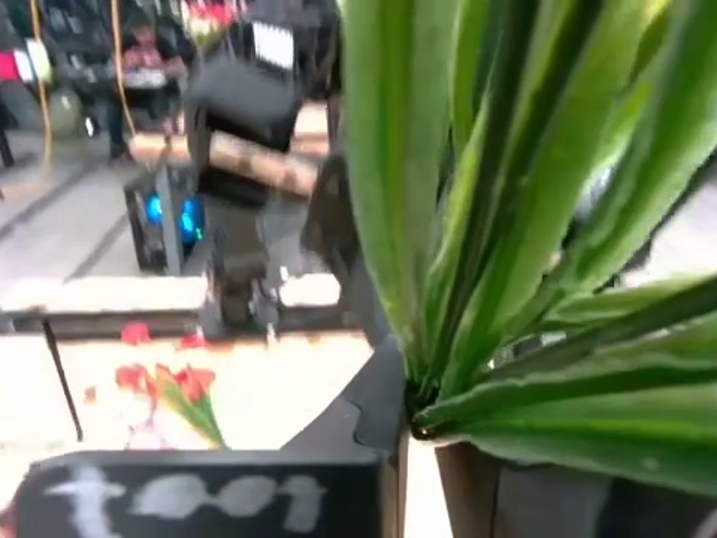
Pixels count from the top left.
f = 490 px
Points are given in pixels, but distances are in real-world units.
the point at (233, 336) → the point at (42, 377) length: 26 cm
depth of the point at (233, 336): 75 cm
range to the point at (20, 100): 389 cm
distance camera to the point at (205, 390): 65 cm
